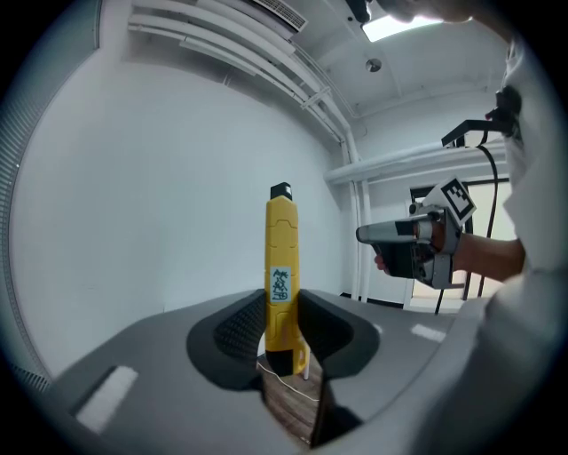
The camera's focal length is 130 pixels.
Check whether the camera can see a utility knife. -> yes
